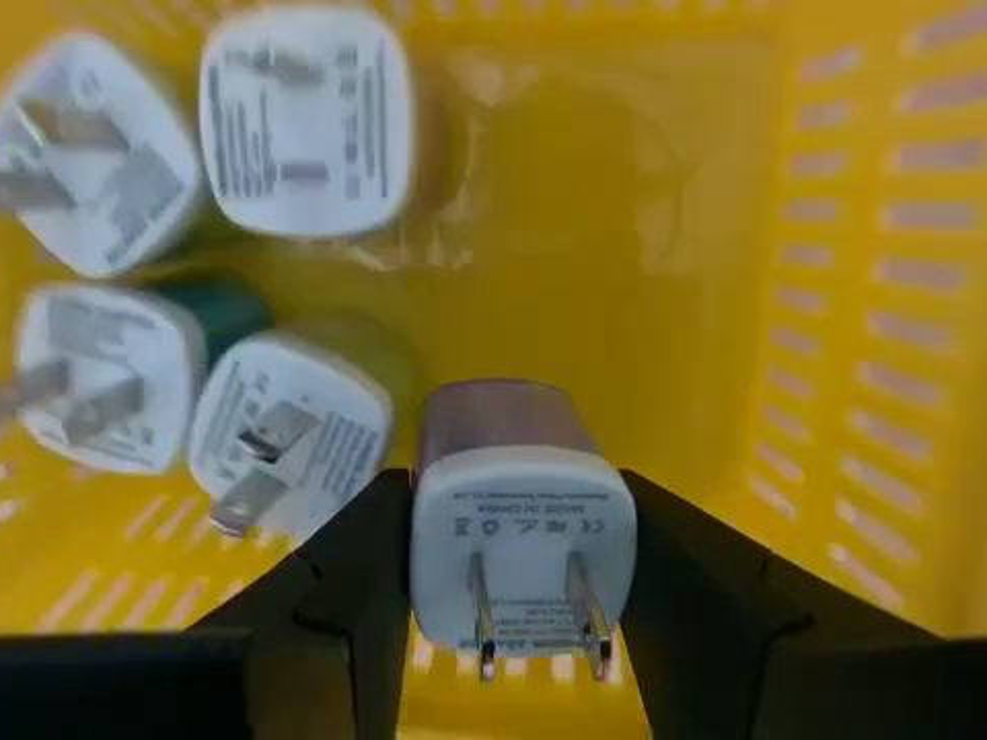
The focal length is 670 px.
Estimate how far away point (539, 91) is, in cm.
11.3
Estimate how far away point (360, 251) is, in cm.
12.5
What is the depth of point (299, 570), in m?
0.071
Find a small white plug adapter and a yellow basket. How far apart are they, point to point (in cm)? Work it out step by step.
Small white plug adapter: at (309, 105), depth ≈ 8.1 cm
Yellow basket: at (761, 379), depth ≈ 12.3 cm
Gap across the image ≈ 8.2 cm
Depth gap = 12.3 - 8.1 = 4.2 cm
Distance = sqrt(gap across the image^2 + depth gap^2) = sqrt(8.2^2 + 4.2^2) = 9.2 cm
